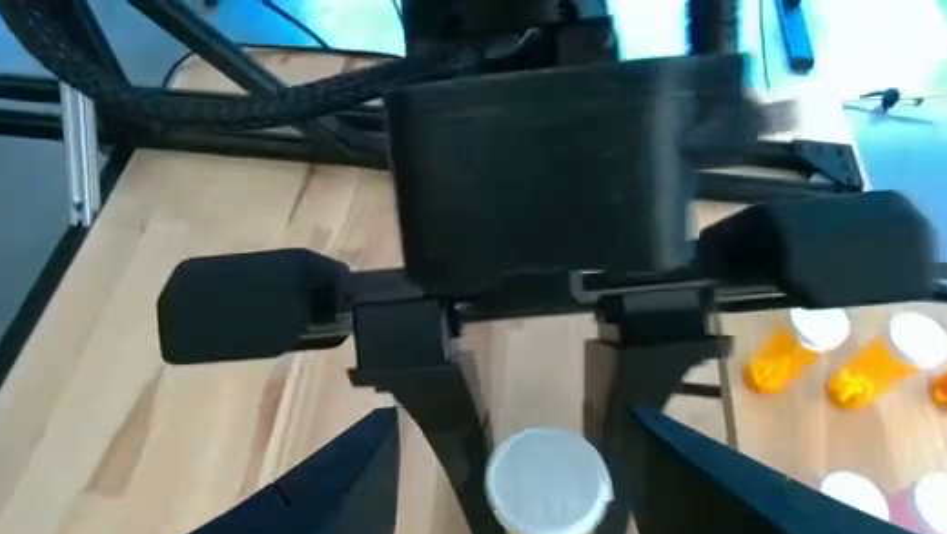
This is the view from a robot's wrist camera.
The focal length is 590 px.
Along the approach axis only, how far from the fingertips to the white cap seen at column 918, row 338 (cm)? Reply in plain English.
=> The along-axis distance from the fingertips to the white cap seen at column 918, row 338 works out to 15.7 cm.
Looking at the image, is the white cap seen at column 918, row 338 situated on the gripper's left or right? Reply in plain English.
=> To bring the tool in line with the white cap seen at column 918, row 338, nudge it right.
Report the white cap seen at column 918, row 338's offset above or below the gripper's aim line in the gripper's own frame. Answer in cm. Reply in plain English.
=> For the arm to point straight at the white cap seen at column 918, row 338, its up/down shift in the tool frame is 4.4 cm down.
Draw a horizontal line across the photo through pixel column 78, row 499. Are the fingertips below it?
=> No.
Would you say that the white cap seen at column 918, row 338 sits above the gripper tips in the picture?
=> Yes.
